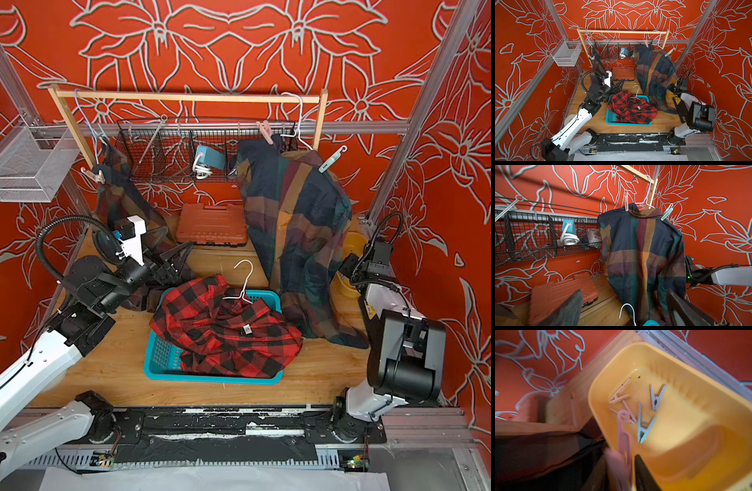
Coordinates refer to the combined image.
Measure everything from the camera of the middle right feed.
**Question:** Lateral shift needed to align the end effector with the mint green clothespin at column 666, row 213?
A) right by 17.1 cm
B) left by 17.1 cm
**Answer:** A

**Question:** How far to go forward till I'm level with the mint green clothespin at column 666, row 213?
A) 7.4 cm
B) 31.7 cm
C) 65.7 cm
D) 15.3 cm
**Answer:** B

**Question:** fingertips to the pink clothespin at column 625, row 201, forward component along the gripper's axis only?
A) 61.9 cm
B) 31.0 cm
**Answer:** B

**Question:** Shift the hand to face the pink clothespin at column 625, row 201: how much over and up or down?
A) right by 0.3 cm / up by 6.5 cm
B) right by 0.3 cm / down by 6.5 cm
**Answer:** A

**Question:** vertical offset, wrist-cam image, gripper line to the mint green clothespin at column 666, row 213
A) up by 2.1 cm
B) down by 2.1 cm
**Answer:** A

